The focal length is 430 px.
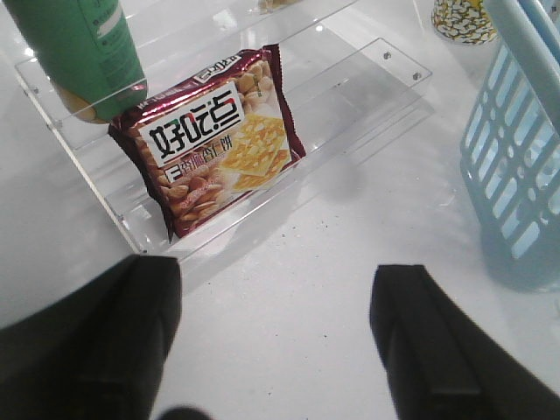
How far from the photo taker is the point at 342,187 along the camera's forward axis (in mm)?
415

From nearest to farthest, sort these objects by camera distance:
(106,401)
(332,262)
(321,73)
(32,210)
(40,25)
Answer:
(106,401) → (40,25) → (332,262) → (32,210) → (321,73)

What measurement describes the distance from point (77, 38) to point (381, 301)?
0.255m

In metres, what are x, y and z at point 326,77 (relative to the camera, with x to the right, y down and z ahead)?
(0.053, -0.131, 0.499)

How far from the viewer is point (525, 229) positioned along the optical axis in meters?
0.319

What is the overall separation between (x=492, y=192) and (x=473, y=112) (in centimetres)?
7.3

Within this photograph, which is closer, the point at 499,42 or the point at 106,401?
the point at 106,401

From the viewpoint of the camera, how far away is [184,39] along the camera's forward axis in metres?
0.540

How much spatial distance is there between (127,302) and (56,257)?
13.07 inches

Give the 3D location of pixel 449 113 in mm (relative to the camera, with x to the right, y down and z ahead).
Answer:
(182, -83, 466)

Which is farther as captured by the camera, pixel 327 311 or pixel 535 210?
pixel 327 311

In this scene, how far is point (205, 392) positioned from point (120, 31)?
0.263 metres

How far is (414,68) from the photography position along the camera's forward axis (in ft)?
1.654

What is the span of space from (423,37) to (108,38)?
394mm

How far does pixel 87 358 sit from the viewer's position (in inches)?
2.99

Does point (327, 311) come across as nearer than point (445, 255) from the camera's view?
Yes

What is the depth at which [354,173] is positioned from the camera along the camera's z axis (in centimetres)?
42.5

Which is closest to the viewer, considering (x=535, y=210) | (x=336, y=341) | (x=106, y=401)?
(x=106, y=401)

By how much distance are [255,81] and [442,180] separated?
0.209m

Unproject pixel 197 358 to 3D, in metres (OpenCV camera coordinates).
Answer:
(-0.064, 0.129, 0.332)

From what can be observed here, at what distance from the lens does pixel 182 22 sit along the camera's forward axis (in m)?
0.558

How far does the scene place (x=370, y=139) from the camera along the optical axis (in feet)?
1.470

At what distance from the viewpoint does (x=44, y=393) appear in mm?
65
